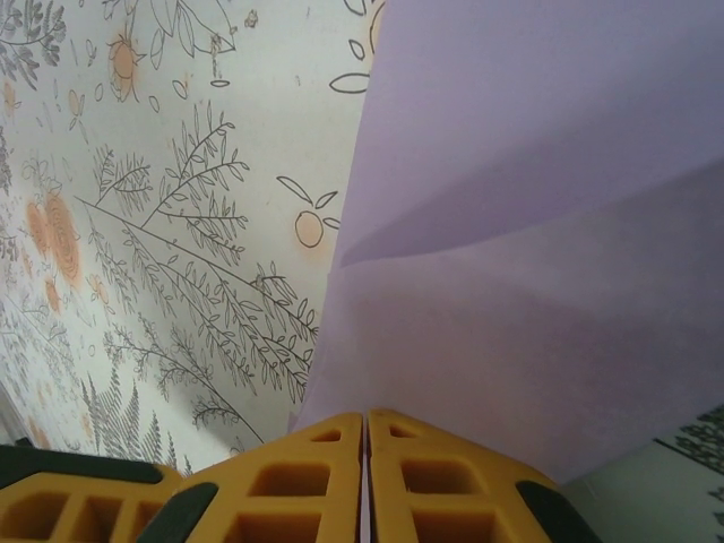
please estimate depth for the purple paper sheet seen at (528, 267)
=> 6.5 centimetres
